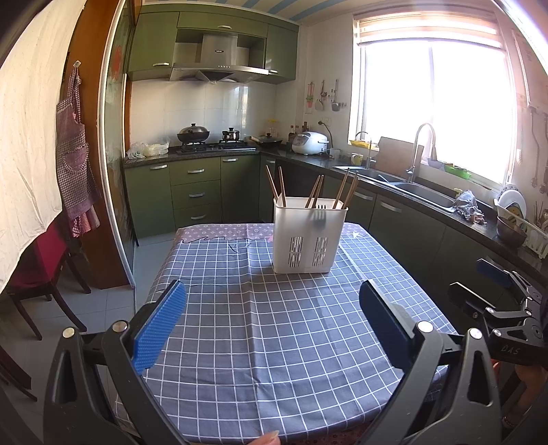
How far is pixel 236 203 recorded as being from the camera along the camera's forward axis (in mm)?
2034

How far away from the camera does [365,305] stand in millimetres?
96

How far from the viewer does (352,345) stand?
280 mm

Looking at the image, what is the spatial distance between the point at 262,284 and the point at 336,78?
1973 millimetres

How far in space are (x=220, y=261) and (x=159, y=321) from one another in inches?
16.06

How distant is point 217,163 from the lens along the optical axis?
175.6 cm

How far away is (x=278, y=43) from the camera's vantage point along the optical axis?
1.612m

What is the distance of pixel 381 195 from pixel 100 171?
1.493 metres

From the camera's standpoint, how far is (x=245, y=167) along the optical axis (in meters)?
1.906

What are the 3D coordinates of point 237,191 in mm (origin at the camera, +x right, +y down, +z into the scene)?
(-331, -310, 1982)

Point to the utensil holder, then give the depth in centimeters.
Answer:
[308, 234], 40.5 centimeters

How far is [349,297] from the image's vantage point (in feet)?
1.260

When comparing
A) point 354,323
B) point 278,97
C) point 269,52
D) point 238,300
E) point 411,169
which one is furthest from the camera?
point 278,97

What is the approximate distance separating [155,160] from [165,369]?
1657 millimetres

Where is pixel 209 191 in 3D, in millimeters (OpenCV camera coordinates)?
(-570, -296, 1834)

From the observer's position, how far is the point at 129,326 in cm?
6.4

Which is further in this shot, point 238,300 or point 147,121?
point 147,121

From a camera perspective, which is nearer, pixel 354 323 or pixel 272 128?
pixel 354 323

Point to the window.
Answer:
[435, 102]
